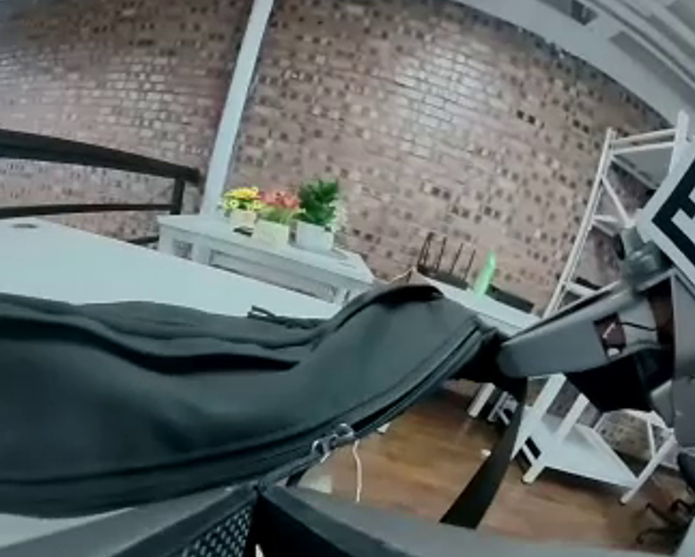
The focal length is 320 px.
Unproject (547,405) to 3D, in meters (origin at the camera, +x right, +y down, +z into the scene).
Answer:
(1.031, 0.588, 1.516)

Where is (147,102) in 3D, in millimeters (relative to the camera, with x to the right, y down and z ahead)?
(-1186, -1185, 1718)

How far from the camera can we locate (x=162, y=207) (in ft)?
5.008

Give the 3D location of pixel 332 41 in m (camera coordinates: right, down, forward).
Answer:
(-0.018, -1.351, 1.714)

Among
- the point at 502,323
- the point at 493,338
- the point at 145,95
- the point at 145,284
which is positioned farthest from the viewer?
the point at 145,95

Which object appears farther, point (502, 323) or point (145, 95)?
point (145, 95)

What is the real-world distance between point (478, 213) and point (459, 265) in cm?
31.3

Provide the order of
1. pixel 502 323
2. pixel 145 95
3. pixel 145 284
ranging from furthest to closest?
pixel 145 95, pixel 502 323, pixel 145 284

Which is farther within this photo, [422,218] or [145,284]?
[422,218]

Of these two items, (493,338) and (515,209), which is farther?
(515,209)

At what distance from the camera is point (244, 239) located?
110.1cm

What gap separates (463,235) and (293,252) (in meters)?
1.190

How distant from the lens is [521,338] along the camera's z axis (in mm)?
206

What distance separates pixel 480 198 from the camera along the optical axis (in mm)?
1894

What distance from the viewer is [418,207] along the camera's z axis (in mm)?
1898

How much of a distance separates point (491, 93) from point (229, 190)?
1.616 metres

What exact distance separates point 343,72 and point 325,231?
1.055 m

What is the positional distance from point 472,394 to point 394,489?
1.131 metres

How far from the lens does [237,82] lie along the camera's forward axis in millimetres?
1600

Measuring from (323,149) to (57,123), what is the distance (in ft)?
6.414

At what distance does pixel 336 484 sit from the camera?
108.7 centimetres

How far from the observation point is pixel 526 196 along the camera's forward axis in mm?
1895

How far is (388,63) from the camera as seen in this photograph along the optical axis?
174.8 centimetres
